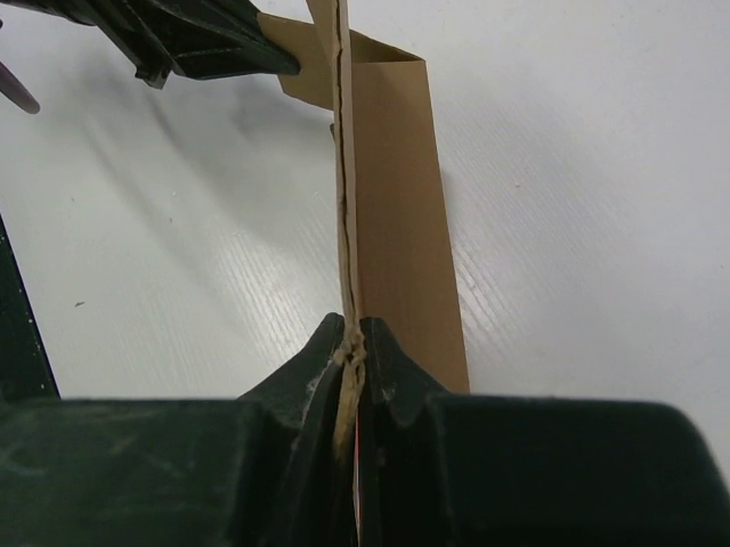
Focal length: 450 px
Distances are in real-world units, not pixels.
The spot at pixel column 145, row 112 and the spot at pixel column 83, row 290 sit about six inches from each other.
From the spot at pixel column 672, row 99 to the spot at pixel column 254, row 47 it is eleven inches.
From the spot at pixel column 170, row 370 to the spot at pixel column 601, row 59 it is fifteen inches.
